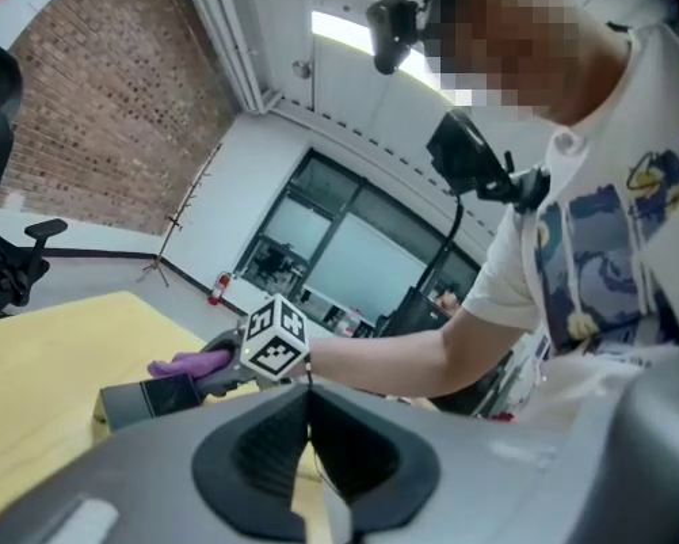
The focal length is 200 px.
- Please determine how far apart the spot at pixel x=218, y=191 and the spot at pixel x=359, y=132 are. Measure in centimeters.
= 195.8
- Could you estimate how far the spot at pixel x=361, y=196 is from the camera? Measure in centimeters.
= 291.7
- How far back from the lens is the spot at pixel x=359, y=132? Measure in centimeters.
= 238.2
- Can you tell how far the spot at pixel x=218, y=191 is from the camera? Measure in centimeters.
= 230.8
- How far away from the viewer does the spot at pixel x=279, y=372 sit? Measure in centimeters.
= 23.3
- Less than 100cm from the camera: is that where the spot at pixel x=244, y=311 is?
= No.
